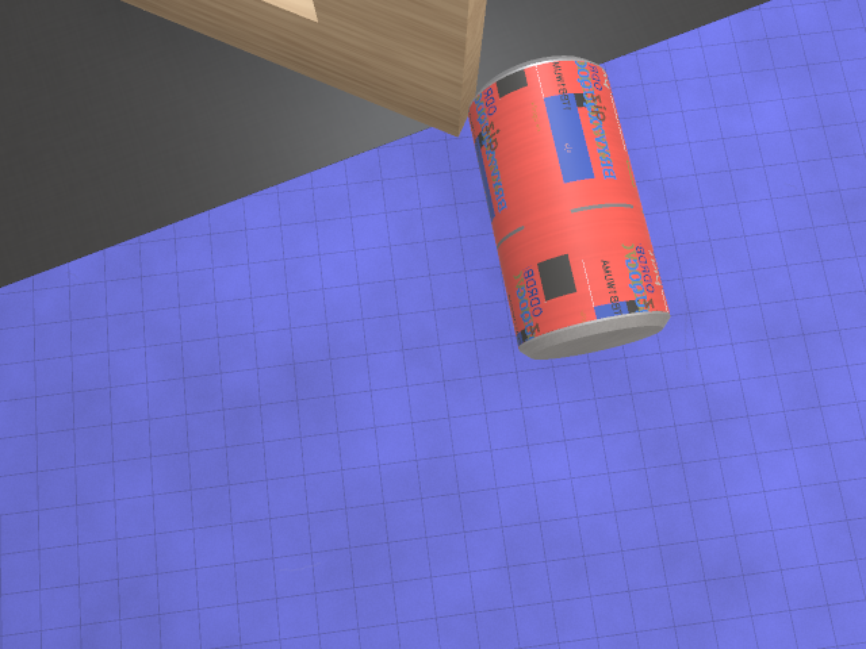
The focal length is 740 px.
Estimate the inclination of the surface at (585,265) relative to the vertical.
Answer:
approx. 82°
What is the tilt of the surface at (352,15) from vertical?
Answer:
approx. 0°
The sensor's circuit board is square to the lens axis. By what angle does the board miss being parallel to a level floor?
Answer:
approx. 12°
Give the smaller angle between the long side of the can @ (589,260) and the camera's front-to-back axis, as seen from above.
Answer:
approx. 12°
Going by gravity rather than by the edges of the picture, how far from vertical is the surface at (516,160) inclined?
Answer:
approx. 50°
